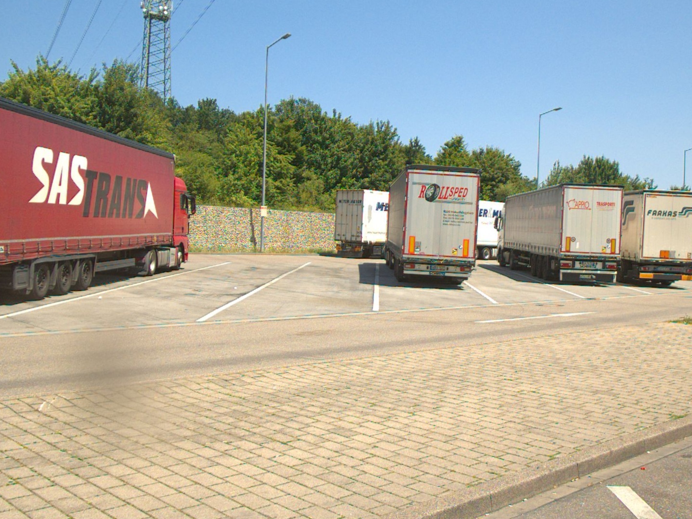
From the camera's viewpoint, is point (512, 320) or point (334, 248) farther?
point (334, 248)

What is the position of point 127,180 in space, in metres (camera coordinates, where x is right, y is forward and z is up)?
(-6.42, 23.36, 2.21)

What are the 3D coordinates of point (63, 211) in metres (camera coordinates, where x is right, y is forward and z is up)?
(-6.66, 18.84, 1.09)

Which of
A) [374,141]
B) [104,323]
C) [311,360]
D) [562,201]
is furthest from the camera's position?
[374,141]

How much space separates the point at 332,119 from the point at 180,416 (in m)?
53.6

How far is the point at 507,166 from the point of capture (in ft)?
233

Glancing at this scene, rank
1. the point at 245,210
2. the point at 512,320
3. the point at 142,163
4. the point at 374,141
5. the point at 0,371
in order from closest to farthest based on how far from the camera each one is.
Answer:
1. the point at 0,371
2. the point at 512,320
3. the point at 142,163
4. the point at 245,210
5. the point at 374,141

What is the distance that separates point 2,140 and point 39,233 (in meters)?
2.60

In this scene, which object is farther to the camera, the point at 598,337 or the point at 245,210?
the point at 245,210

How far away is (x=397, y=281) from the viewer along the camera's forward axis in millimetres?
29232

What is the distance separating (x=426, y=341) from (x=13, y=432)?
7801 mm

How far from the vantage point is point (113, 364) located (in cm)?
974

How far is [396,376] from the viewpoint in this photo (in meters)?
8.36

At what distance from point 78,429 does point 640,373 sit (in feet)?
20.3

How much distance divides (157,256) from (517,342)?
708 inches

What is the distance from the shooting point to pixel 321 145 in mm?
57323

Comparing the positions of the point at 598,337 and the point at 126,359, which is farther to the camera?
the point at 598,337

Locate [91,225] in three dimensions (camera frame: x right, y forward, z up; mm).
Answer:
(-6571, 20573, 851)

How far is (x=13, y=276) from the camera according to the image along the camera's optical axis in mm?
16699

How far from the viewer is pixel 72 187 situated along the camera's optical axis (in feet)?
63.4

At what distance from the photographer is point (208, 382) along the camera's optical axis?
7.69 metres

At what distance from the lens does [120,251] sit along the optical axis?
24717 millimetres

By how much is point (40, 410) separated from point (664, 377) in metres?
6.50
